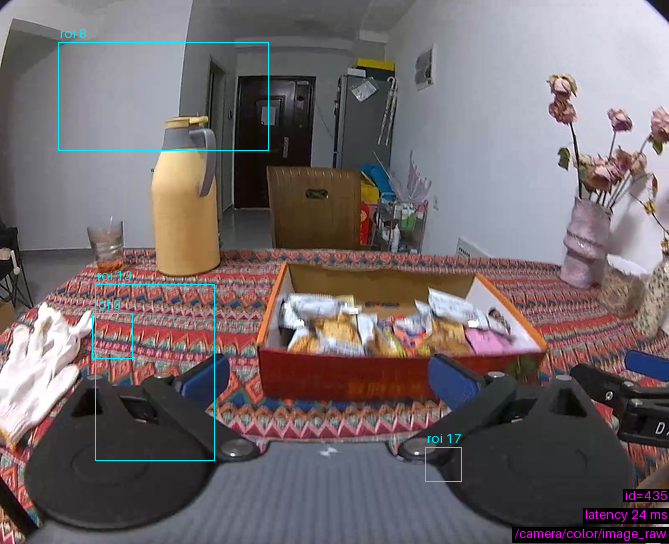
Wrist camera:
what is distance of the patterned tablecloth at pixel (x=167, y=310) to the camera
about 450mm
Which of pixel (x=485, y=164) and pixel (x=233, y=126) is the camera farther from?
pixel (x=233, y=126)
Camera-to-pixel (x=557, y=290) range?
about 624mm
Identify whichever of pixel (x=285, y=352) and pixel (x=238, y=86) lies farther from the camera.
pixel (x=238, y=86)
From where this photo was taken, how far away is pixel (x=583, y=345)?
about 407mm
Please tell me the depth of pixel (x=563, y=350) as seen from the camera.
about 399mm
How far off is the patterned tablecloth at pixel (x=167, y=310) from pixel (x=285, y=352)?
about 278mm
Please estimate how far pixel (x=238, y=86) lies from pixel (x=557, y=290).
about 4906mm
